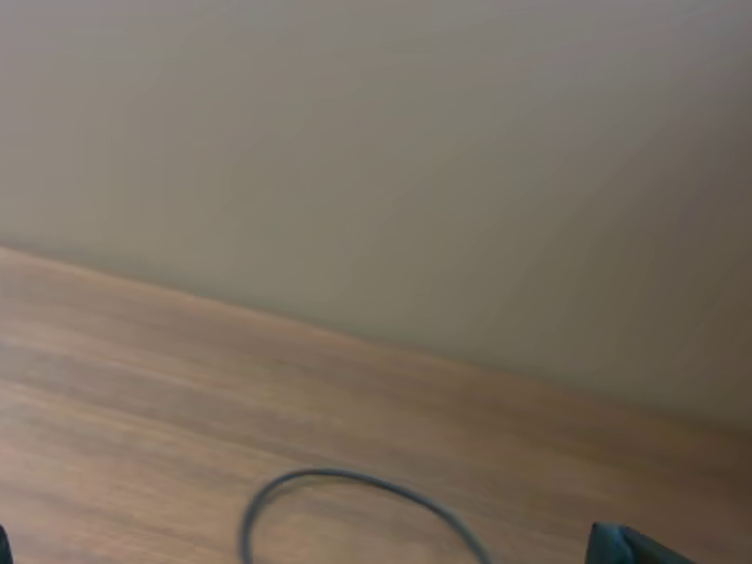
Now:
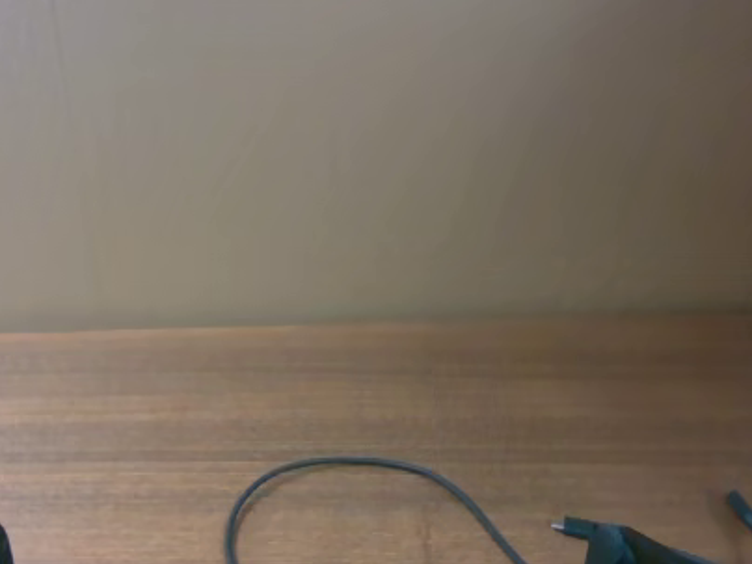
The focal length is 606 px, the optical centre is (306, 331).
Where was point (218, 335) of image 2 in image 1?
[265, 322]
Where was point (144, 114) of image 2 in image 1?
[257, 91]
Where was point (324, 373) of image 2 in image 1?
[362, 388]
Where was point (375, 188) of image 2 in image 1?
[456, 224]
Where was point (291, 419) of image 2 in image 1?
[322, 425]
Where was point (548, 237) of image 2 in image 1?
[609, 317]
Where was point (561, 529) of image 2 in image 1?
out of view
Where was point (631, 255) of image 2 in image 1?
[685, 358]
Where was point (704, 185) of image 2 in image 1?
out of view
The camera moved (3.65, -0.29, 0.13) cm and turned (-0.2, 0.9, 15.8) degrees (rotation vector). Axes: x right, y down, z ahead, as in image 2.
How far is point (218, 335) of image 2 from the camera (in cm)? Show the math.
In image 1: (265, 322)
Lens distortion: small
With the camera's turn undone = (265, 322) rotated by (0.2, -0.9, -15.8) degrees = (254, 333)
Parallax in x = 254 - 218 = 36 px
Pixels from centre = 254 - 306 = -52 px
Depth = (focal length * move right - pixels from centre * move ahead) / parallax = (606 * 3.65 - (-52) * 0.13) / 36 = (2211.9 - (-6.76)) / 36 = 2218.66 / 36 = 61.6 cm
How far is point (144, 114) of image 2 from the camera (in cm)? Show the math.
In image 1: (257, 91)
Lens distortion: small
With the camera's turn undone = (257, 91) rotated by (0.2, -0.9, -15.8) degrees = (183, 112)
Parallax in x = 183 - 144 = 39 px
Pixels from centre = 183 - 306 = -123 px
Depth = (focal length * move right - pixels from centre * move ahead) / parallax = (606 * 3.65 - (-123) * 0.13) / 39 = (2211.9 - (-15.99)) / 39 = 2227.89 / 39 = 57.1 cm
